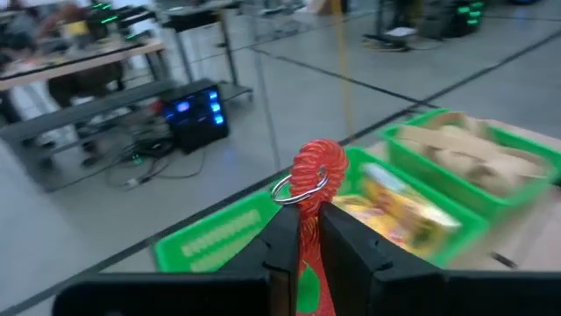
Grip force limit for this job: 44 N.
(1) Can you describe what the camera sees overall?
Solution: A gripper with dark fingers is in the foreground, with a red coiled or woven item that has a metal ring at its top. Behind it, green bins on the floor hold packages and brown items. Farther back, the blurry room has a table, a bench and some dark equipment with glowing lights.
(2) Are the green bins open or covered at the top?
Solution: The green bins are open at the top.
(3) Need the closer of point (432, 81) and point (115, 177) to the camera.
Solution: It looks like point (115, 177) is nearer.
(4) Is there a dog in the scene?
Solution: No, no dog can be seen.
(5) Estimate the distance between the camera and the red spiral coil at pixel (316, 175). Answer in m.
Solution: About 0.1 m.
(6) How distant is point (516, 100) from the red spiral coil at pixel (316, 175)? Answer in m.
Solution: Looks like 3.0 m.
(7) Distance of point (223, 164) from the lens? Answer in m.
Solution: Approximately 2.1 m.
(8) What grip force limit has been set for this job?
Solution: 44 N
